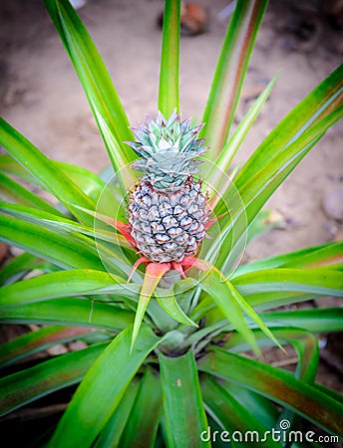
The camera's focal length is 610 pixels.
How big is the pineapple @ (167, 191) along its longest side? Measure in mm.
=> Best guess, 180 millimetres.
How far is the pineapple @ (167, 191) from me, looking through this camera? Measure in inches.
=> I'd say 29.4 inches.
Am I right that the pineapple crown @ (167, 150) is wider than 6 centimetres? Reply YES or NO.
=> YES
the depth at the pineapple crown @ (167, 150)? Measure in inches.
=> 28.6 inches or so.
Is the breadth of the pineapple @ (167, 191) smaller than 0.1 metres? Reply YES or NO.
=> YES
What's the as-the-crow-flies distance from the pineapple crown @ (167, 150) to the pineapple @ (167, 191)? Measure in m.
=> ~0.053 metres
